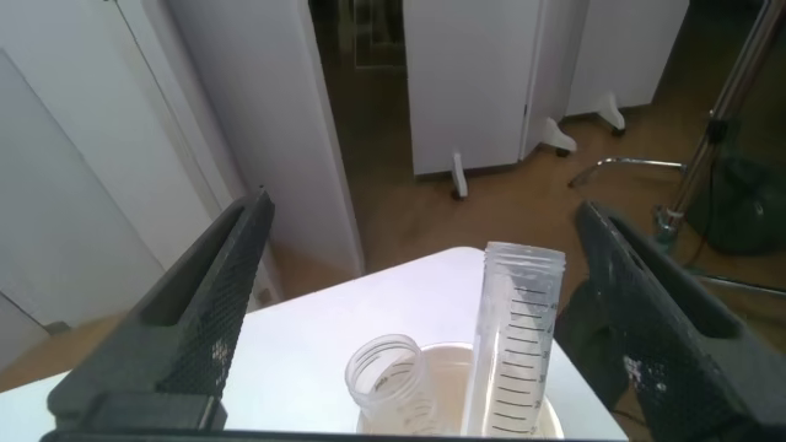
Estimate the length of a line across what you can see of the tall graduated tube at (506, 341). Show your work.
Real size ≈ 2.7 cm
Opposite edges: (476, 337), (550, 348)
Size in pixels = √((550 - 476)² + (348 - 337)²) = 75 px
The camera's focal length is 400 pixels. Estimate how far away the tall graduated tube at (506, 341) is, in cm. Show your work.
Depth = focal length · real size / size in pixels = 400 · 2.7 / 75 = 14.4 cm
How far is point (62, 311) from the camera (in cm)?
119.0
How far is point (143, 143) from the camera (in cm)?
74.9
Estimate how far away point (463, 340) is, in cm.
27.5
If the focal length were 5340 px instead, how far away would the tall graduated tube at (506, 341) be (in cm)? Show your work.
Depth = focal length · real size / size in pixels = 5340 · 2.7 / 75 = 192.2 cm
